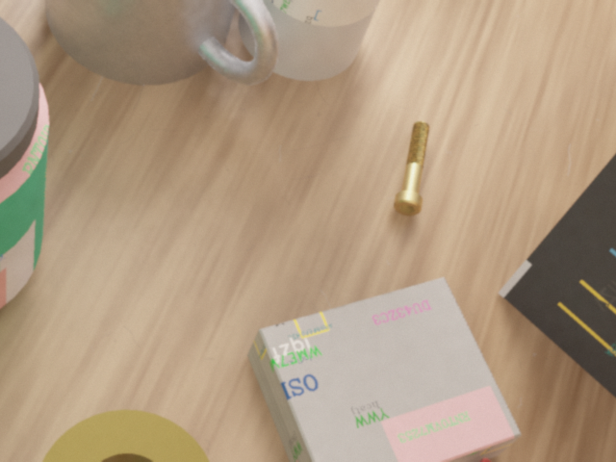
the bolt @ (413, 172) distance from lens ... 50.3 cm
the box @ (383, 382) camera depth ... 43.1 cm
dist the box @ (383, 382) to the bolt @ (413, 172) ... 11.2 cm
